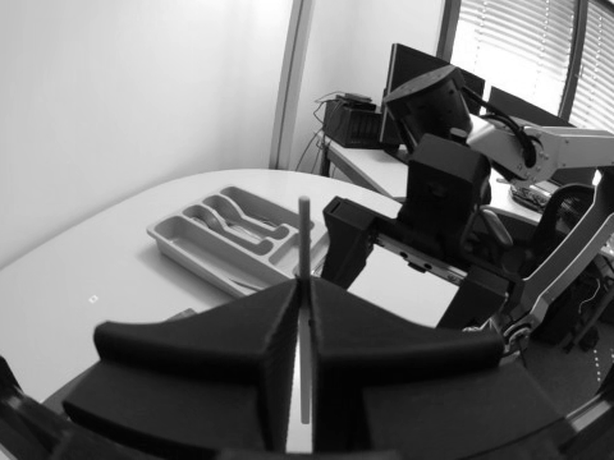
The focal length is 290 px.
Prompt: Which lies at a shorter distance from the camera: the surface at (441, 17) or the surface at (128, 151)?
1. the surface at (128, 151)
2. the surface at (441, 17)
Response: 1

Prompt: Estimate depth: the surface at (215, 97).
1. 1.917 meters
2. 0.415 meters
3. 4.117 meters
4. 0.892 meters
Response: 4

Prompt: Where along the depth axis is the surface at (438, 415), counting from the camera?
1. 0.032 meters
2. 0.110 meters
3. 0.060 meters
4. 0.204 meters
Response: 1

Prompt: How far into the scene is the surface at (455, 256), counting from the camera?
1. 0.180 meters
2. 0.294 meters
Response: 1

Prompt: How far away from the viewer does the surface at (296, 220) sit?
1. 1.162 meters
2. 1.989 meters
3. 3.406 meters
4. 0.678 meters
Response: 4

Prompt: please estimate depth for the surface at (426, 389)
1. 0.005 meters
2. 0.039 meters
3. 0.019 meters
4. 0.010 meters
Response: 2

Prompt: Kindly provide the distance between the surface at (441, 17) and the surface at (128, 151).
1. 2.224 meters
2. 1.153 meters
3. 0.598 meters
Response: 1

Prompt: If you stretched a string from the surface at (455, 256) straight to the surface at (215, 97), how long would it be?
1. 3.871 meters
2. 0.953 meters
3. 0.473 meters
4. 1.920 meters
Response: 2

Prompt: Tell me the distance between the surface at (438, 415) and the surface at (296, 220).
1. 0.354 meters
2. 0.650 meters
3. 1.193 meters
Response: 2

